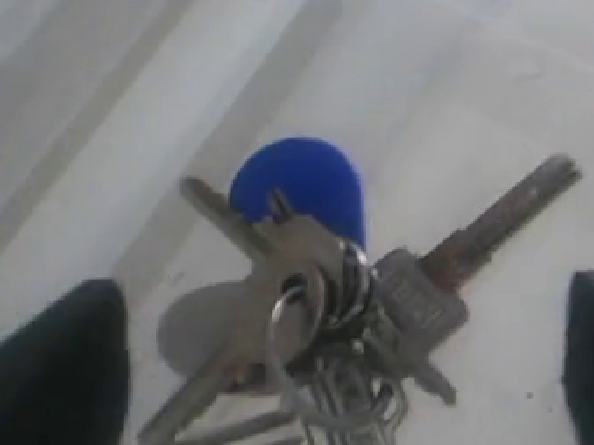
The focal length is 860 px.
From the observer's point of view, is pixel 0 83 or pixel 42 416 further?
pixel 0 83

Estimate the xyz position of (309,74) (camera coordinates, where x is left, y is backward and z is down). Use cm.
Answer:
(-0.4, -31.0, -5.4)

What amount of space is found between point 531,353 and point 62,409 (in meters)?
0.177

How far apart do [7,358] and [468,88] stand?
22.2 centimetres

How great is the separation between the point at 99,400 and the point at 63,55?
0.811ft

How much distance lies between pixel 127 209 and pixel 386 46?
0.109 m

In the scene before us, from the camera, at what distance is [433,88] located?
29.5 centimetres

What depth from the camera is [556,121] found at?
279 mm

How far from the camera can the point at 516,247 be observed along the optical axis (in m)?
0.268

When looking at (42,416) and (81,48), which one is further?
(81,48)

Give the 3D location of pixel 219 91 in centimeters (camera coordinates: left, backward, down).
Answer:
(2.9, -31.8, -4.8)

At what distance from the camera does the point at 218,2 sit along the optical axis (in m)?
0.332

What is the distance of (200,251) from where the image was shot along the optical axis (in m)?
0.296

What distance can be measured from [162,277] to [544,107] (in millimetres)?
140

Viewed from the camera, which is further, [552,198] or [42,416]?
[552,198]

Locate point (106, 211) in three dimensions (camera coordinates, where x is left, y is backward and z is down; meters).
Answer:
(0.068, -0.313, -0.004)

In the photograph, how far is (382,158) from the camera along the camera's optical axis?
0.290 meters

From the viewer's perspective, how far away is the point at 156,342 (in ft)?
0.944

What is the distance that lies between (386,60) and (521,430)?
133 millimetres

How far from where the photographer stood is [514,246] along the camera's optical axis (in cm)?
26.8

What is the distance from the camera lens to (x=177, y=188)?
0.308 meters
